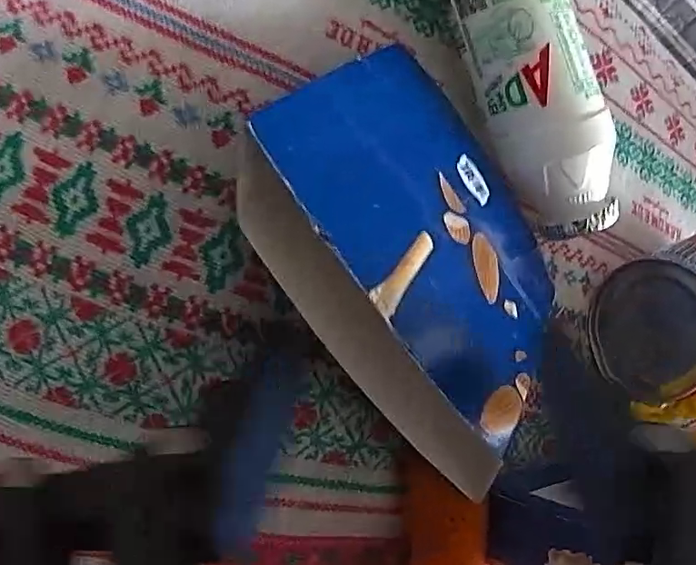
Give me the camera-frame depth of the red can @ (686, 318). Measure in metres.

0.163 metres

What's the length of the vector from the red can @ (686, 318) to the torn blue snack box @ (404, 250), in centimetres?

11.1 centimetres

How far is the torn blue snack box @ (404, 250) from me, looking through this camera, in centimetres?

12.1 centimetres

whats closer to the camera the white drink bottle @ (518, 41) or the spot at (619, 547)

the spot at (619, 547)

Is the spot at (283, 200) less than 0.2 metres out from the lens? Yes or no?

yes

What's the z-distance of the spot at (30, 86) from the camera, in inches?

4.2 inches

